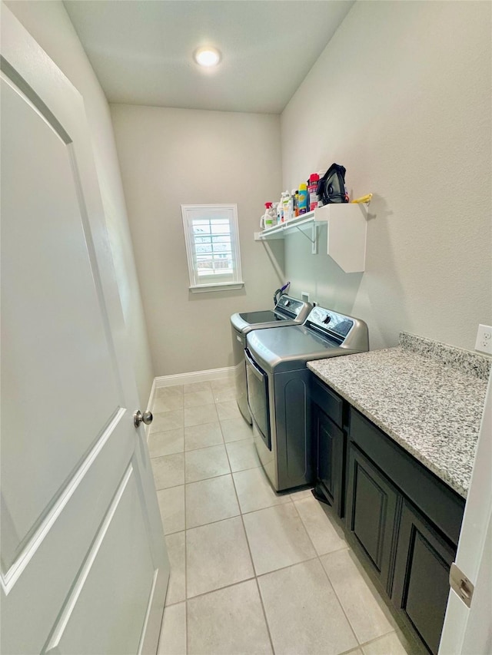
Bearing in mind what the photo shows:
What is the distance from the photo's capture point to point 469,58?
1002mm

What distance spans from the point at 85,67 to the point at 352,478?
296 centimetres

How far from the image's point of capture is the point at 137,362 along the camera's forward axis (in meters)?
2.21

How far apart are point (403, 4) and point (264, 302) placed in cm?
234

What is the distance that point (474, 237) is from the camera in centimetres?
107

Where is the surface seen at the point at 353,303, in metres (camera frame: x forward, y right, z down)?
(1.87, 0.78, -0.17)

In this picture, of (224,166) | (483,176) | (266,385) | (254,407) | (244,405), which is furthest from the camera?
(224,166)

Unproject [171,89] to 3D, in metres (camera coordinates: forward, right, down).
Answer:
(2.17, -0.63, -2.01)

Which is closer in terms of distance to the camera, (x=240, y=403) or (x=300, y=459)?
(x=300, y=459)

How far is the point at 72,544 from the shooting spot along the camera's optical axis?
554mm

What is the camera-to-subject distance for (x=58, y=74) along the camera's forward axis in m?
0.70

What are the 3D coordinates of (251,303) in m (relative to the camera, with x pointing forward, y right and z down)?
(3.09, 0.07, -0.29)

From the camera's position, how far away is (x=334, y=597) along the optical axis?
1.13 meters

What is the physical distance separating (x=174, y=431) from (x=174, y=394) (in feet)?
2.14

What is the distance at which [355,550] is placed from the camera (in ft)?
4.28

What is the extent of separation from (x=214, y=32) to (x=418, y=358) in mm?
2332

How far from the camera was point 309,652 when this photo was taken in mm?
980

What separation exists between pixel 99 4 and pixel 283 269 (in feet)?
7.68

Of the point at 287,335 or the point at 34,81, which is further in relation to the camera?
the point at 287,335

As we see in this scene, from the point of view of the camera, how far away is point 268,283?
121 inches

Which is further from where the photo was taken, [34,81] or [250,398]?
[250,398]

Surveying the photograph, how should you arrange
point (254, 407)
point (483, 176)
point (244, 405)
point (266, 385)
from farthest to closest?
point (244, 405) > point (254, 407) > point (266, 385) > point (483, 176)

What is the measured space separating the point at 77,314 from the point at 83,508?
0.46m
